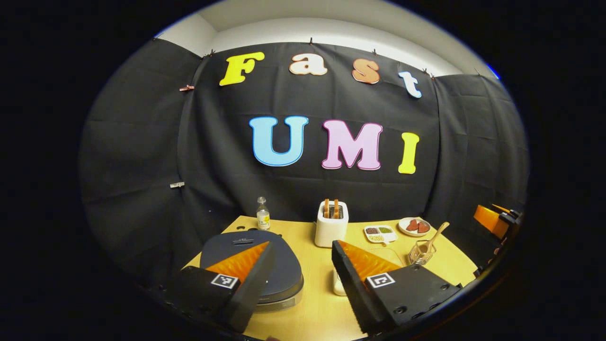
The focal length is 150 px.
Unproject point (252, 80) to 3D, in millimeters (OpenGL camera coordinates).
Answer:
(-313, 659, -739)

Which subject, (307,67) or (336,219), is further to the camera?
(307,67)

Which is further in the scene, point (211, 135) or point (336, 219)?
point (211, 135)

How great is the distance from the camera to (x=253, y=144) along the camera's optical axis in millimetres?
818

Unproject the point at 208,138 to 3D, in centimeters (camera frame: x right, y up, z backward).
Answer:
(-57.3, 24.0, -77.1)

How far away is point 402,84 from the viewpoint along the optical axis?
0.679m

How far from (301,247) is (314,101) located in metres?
0.848

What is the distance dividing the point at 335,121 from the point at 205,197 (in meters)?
0.955

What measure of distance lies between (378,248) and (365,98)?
35.88 inches

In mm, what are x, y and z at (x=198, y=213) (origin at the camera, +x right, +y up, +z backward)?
(-691, -306, -804)

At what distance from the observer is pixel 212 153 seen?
2.602 feet

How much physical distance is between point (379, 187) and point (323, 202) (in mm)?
413

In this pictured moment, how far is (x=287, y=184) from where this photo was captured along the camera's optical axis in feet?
2.810

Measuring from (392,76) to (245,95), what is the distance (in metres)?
0.979

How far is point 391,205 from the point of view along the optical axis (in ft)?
2.802

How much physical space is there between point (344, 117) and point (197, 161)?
0.950m

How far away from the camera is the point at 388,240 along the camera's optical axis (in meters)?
0.565

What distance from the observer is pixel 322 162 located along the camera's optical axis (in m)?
0.832

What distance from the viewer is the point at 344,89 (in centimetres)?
73.7

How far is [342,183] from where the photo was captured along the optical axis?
2.774 ft
